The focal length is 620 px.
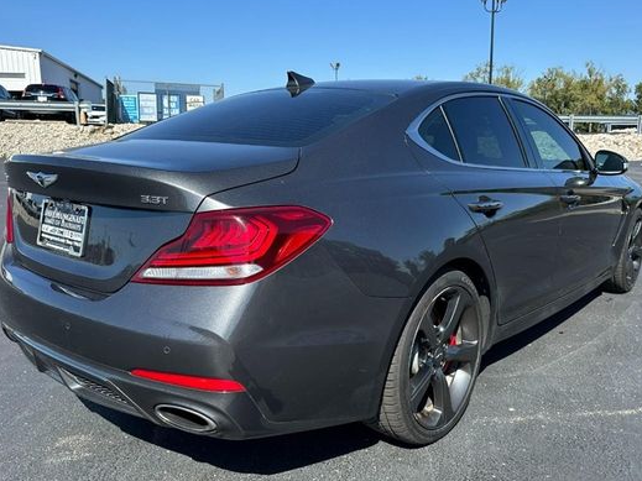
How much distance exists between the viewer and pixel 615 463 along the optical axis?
267cm

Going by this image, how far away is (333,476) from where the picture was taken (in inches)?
102

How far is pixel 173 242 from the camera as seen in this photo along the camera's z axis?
83.2 inches

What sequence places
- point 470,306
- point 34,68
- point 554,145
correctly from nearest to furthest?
point 470,306, point 554,145, point 34,68

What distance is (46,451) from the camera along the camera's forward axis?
9.23ft

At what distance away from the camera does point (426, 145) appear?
2895mm

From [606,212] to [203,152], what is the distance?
315 cm

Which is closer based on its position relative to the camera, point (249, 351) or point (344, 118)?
point (249, 351)

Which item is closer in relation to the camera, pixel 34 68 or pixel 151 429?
pixel 151 429

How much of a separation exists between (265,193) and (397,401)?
103cm

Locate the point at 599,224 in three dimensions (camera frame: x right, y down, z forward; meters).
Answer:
(1.94, -0.11, 4.26)

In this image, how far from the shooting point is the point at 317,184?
229 cm

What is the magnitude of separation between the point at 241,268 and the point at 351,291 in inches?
17.3

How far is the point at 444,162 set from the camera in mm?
2914

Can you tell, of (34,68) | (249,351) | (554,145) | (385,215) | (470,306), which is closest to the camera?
(249,351)

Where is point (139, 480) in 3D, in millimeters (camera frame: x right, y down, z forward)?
(-744, 983, 2580)

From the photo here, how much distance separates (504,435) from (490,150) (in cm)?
147

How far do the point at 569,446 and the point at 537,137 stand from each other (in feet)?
6.25

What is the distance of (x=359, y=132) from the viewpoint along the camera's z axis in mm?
2632

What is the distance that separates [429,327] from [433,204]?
0.53 meters

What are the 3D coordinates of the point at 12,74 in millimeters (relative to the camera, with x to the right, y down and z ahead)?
(-22943, -12364, 47692)

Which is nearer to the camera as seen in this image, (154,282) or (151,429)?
(154,282)

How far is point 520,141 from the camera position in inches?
142
